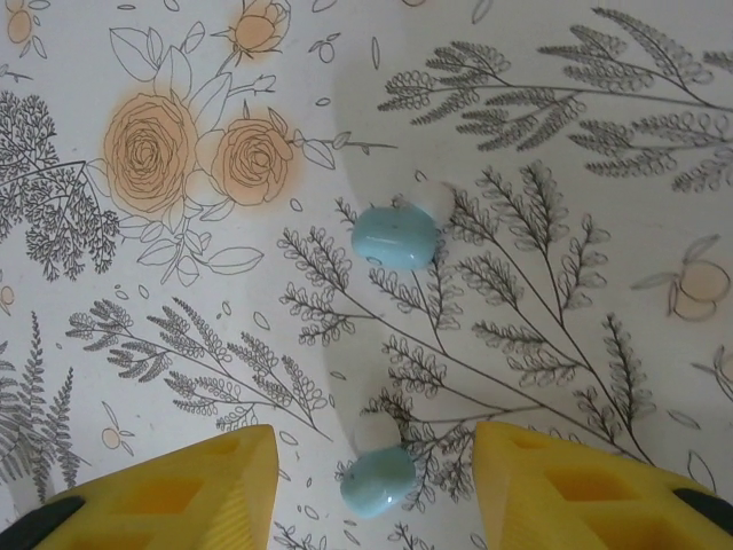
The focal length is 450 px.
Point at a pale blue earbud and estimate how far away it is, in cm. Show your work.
Position in the image: (379, 477)
Edges: (356, 460), (414, 475)
Size in the image = √((414 − 356)² + (475 − 460)²) = 60 px
Real size ≈ 1.6 cm
Distance = focal length × real size ÷ size in the image = 450 × 1.6 ÷ 60 = 12.0 cm
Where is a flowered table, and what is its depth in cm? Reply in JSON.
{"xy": [551, 287], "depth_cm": 10.9}
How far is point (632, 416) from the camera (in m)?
0.10
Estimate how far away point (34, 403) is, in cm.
17.6
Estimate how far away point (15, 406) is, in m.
0.18
